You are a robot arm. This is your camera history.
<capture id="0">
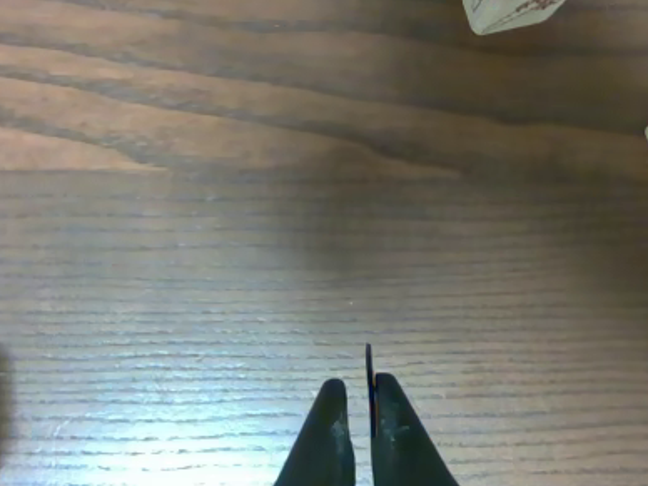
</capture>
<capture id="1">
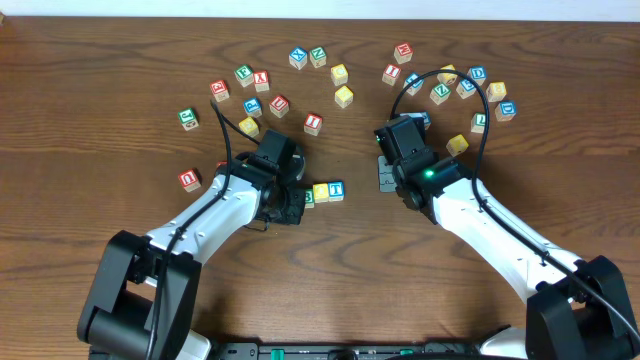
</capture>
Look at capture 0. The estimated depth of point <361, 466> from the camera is 18.3 cm.
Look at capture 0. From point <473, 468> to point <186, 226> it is 12.8 cm.
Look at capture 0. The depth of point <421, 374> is 18.5 cm.
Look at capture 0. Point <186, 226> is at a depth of 18.6 cm.
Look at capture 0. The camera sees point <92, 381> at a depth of 18.2 cm.
